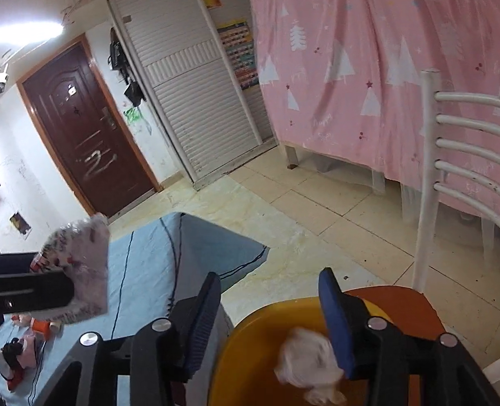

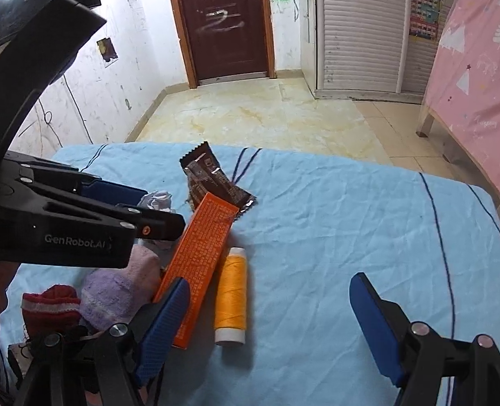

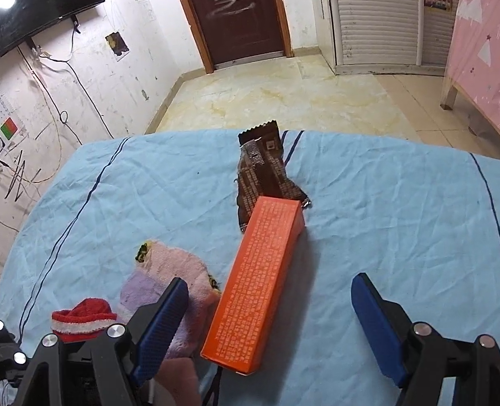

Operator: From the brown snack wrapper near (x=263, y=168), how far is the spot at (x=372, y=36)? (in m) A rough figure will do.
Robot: 2.0
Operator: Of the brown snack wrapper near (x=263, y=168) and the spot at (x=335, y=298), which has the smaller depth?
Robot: spot at (x=335, y=298)
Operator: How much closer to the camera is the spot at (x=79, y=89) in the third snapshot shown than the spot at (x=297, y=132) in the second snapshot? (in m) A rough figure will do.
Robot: 0.6
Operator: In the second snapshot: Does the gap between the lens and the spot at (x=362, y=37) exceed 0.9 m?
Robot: yes
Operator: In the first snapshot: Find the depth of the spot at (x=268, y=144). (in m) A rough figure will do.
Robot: 2.5
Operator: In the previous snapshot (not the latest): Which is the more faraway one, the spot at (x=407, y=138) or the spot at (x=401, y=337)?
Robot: spot at (x=407, y=138)
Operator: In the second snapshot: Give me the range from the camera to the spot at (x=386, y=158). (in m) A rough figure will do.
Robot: 1.3
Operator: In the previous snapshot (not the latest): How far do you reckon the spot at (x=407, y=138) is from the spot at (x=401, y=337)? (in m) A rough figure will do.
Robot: 1.8
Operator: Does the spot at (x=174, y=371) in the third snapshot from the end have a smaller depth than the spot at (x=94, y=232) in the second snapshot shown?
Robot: yes
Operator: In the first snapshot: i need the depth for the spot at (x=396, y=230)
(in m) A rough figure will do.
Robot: 1.1
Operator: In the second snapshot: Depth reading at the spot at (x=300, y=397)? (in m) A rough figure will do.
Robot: 0.1
